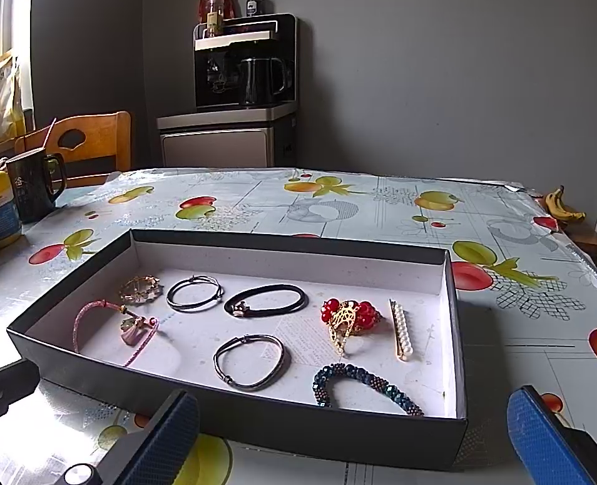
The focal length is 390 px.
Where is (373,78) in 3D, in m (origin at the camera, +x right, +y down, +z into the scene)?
(0.258, -0.609, 1.311)

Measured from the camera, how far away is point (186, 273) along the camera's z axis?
0.350 metres

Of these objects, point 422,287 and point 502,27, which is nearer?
point 422,287

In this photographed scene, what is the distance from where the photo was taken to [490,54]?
1.161 metres

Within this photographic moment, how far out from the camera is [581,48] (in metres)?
1.035

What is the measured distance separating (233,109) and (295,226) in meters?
0.858

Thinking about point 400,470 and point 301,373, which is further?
point 301,373

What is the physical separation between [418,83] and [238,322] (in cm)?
128.0

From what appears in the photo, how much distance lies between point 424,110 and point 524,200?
89.7 cm

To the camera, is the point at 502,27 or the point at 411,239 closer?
the point at 411,239

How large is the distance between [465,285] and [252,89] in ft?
3.825

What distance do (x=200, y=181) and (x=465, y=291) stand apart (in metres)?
0.484

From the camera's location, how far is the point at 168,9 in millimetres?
1354

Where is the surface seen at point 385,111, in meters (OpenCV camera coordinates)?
(0.307, -0.493, 1.348)

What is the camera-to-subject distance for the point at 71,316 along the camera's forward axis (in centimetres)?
27.8

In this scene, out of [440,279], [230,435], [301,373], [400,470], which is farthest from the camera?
[440,279]

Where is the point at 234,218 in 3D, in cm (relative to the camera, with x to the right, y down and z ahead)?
(-7.9, -3.0, 47.7)

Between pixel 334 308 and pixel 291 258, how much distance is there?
0.065 m

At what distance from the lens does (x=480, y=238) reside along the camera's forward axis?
399 millimetres

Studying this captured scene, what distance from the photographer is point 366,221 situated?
45.0cm

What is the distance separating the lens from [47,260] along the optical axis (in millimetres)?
413

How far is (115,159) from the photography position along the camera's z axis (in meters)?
0.804

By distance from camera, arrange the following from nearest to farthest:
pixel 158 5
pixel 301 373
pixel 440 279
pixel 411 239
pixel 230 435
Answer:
1. pixel 230 435
2. pixel 301 373
3. pixel 440 279
4. pixel 411 239
5. pixel 158 5
